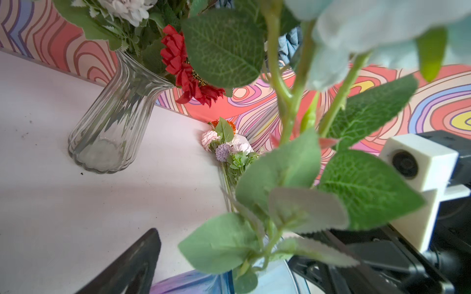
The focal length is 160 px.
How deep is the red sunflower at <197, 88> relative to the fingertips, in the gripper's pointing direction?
Roughly 0.118 m ahead of the tips.
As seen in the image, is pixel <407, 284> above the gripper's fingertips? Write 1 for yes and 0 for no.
0.
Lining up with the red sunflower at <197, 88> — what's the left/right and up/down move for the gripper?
Move 0.041 m left and 0.059 m up.
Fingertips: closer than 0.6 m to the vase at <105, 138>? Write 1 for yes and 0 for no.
1
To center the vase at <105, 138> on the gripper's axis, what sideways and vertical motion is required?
It's 0.211 m left and 0.023 m down.
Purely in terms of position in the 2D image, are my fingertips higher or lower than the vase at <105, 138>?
In the 2D image, the fingertips appear lower than the vase at <105, 138>.
